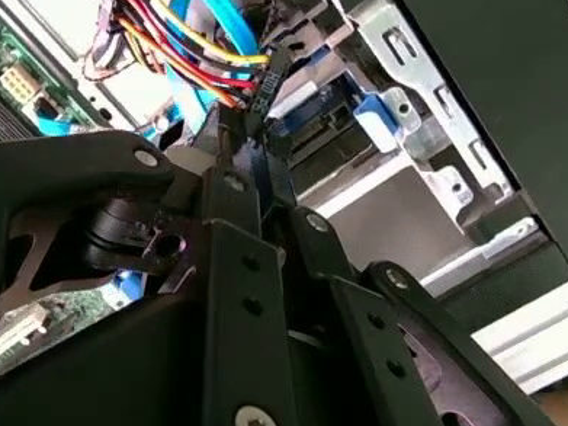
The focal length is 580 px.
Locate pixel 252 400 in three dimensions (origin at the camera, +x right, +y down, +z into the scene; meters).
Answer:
(-0.004, 0.022, 0.068)

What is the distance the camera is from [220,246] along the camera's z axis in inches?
3.63

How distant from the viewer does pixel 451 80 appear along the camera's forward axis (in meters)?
0.18

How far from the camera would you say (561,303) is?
0.45 m

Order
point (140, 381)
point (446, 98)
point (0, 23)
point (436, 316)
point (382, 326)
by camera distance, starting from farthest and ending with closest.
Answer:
1. point (0, 23)
2. point (446, 98)
3. point (436, 316)
4. point (382, 326)
5. point (140, 381)

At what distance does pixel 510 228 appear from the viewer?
0.675 feet

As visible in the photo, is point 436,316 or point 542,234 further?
point 542,234

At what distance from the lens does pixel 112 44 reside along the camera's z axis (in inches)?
11.76

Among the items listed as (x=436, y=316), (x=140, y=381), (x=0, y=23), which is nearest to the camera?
(x=140, y=381)

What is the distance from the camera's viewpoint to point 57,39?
311 millimetres

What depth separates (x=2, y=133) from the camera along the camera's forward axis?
1.040ft

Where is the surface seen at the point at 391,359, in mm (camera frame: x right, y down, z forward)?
(16, 22, 89)

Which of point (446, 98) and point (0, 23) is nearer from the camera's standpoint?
point (446, 98)

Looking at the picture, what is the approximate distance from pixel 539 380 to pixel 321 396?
455mm

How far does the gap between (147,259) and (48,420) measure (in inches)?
1.97

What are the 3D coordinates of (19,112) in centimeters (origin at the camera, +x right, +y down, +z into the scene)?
(-15.3, -5.8, 31.6)

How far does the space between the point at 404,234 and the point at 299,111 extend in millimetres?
88

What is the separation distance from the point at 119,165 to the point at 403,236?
17.7cm

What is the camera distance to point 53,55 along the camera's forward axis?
313 mm

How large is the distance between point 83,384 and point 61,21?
0.952 feet

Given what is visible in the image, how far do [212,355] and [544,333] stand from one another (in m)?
0.44

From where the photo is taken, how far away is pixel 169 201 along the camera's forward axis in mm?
112
